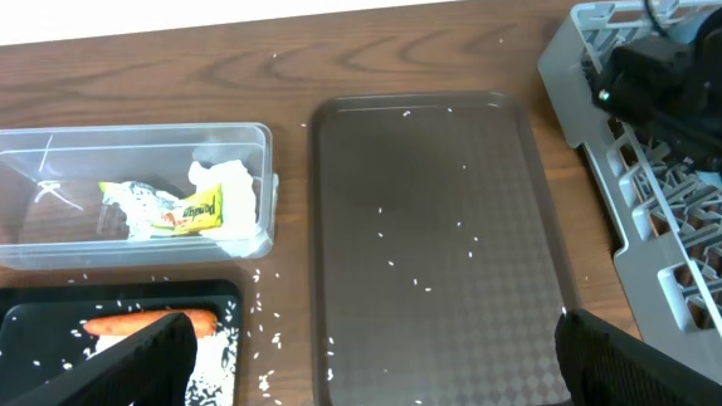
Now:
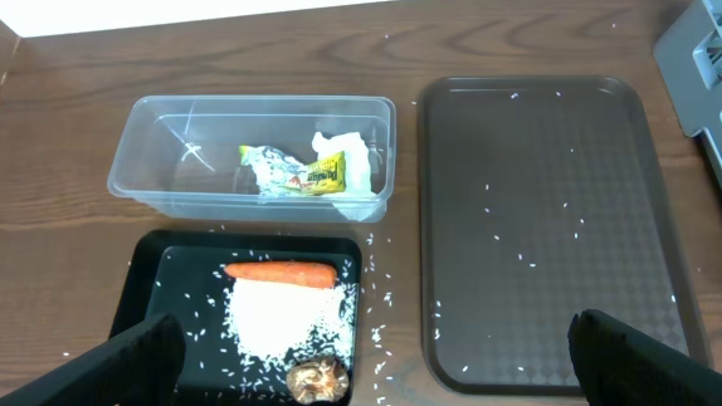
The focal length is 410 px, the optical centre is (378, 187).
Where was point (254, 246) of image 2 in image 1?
[122, 296]
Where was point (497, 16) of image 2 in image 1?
[388, 33]
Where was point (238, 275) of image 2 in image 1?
[101, 332]
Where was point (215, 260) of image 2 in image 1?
[74, 317]
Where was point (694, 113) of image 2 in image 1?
[574, 126]
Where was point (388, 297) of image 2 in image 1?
[276, 339]
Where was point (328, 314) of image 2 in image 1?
[209, 366]
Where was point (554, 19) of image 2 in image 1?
[444, 35]
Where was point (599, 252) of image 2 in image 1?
[493, 269]
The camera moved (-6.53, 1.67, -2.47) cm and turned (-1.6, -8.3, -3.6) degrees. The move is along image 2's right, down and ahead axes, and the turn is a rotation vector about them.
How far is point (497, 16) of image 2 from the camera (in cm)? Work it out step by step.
Match in image 1: (388, 33)
Lens distortion: small
With the camera's turn undone = (388, 33) rotated by (1.6, 8.3, 3.6) degrees = (459, 20)
Disparity in x = 459 − 497 = -38 px
Pixels from centre = 459 − 378 = 81 px
Depth = (focal length × move right − pixels from centre × move ahead) ÷ disparity = (410 × (-6.53) − 81 × (-2.47)) ÷ (-38) = (-2677.3 − (-200.07)) ÷ (-38) = -2477.23 ÷ (-38) = 65.2 cm
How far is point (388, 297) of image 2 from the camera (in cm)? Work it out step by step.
Match in image 1: (276, 339)
Lens distortion: small
With the camera's turn undone = (276, 339) rotated by (1.6, 8.3, 3.6) degrees = (329, 318)
Disparity in x = 329 − 388 = -59 px
Pixels from centre = 329 − 378 = -49 px
Depth = (focal length × move right − pixels from centre × move ahead) ÷ disparity = (410 × (-6.53) − (-49) × (-2.47)) ÷ (-59) = (-2677.3 − 121.03) ÷ (-59) = -2798.33 ÷ (-59) = 47.4 cm
